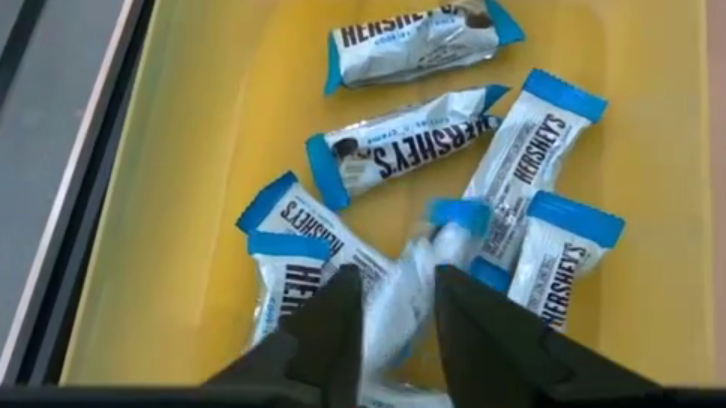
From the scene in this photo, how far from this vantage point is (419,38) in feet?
0.685

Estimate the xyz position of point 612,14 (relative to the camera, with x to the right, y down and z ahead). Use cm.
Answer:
(11.3, -8.6, 22.1)

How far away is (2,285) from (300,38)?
1.334 meters

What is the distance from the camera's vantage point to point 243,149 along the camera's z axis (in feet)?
0.751

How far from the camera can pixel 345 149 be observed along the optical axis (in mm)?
204

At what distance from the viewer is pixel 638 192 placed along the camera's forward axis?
0.183 m

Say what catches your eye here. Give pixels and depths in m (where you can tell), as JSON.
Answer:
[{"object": "blurred blue-and-silver bar", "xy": [429, 258]}, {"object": "yellow bin", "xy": [156, 182], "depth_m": 0.190}]

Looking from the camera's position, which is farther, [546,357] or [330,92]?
[330,92]

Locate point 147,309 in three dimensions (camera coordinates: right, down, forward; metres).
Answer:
(-0.087, 0.043, 0.195)

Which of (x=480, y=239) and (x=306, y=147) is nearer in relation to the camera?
(x=480, y=239)

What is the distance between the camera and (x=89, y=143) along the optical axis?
228mm

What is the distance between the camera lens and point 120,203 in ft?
0.559

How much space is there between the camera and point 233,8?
227mm

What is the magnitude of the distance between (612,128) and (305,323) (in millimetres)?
183

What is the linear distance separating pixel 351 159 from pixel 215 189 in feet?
0.223

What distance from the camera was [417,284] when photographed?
0.567 feet

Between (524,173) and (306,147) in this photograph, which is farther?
(306,147)

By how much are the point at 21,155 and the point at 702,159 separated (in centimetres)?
153.0
